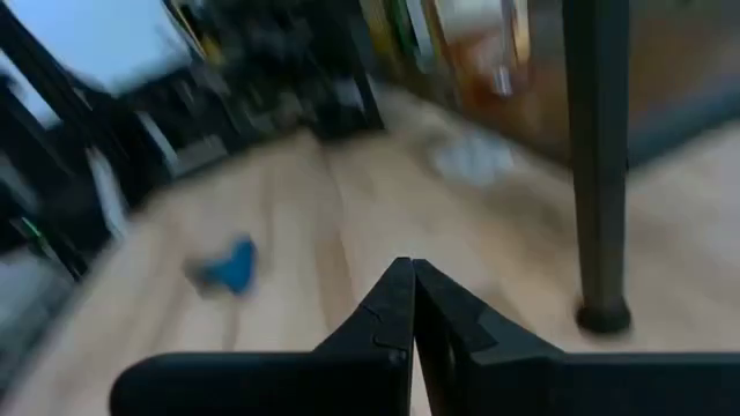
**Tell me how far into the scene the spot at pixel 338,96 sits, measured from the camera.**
The z-distance from the camera to the spot at pixel 338,96 is 55.9 centimetres.

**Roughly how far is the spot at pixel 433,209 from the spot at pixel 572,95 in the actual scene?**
From the spot at pixel 433,209 to the spot at pixel 572,95 it is 20.0 centimetres.

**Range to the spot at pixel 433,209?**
Seen from the camera, the spot at pixel 433,209 lies at a depth of 34.0 centimetres.

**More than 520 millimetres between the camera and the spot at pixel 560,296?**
no

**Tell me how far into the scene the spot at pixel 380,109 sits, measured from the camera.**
The distance from the camera to the spot at pixel 380,109 is 58.6 centimetres.

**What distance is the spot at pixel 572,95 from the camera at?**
In camera coordinates, the spot at pixel 572,95 has a depth of 14.7 centimetres.

